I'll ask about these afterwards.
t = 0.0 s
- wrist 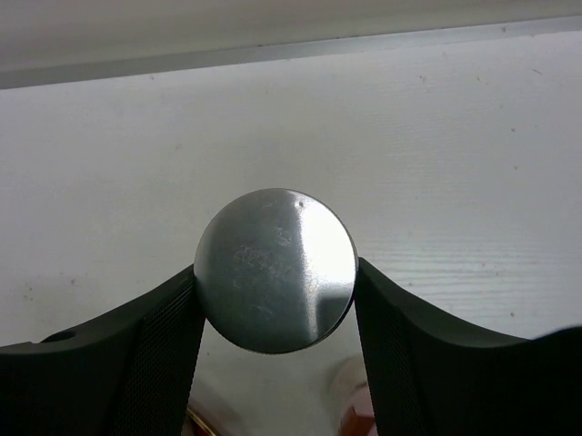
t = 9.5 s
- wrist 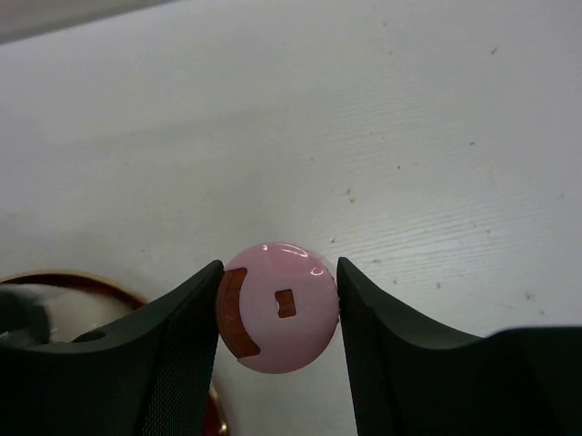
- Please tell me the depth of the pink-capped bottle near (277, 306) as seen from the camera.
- 12.0 centimetres
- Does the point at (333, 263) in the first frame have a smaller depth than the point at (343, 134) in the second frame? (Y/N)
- Y
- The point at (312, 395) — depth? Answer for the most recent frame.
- 25.0 centimetres
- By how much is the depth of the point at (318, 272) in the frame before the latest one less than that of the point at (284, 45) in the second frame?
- 21.2 centimetres
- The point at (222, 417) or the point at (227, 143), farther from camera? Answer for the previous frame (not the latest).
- the point at (227, 143)
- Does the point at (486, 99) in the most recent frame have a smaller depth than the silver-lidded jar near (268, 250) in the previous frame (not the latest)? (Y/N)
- N
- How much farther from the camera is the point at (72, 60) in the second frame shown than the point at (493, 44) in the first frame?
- 5.5 centimetres
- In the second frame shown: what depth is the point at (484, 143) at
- 28.4 centimetres
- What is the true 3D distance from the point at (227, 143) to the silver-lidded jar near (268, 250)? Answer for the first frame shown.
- 21.1 centimetres
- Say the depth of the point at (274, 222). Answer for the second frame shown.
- 28.8 centimetres
